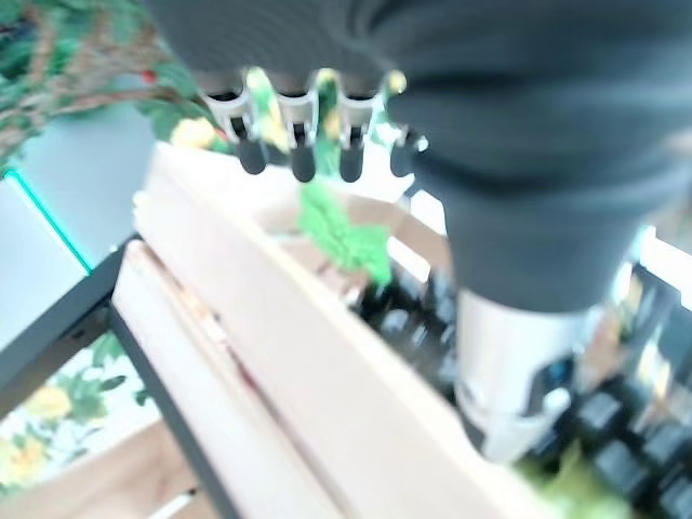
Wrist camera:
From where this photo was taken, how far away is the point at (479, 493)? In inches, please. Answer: 4.1
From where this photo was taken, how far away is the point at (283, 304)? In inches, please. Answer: 5.8
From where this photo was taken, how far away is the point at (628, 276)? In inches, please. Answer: 11.8
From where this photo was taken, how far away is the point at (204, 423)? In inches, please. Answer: 7.5
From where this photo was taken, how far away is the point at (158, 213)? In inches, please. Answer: 7.7
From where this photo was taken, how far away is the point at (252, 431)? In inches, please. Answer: 6.5
